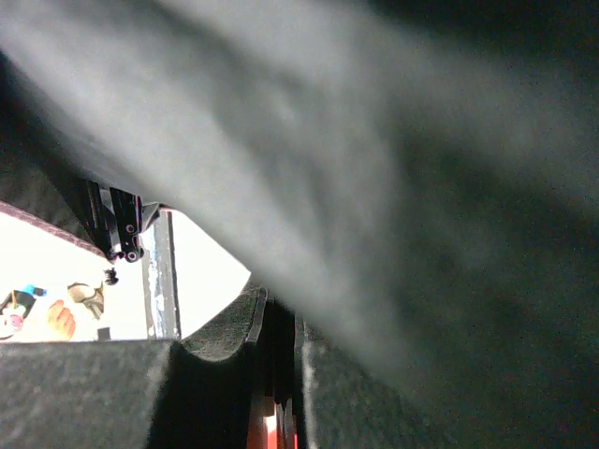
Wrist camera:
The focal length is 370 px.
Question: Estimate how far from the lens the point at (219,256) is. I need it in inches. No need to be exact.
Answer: 10 in

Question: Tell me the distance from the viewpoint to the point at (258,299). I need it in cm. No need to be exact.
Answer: 10 cm

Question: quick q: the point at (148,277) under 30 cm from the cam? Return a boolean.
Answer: false

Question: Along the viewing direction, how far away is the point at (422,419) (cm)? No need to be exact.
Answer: 3 cm

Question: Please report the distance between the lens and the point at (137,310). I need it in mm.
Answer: 513 mm

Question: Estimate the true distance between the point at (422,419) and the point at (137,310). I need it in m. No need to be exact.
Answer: 0.55 m

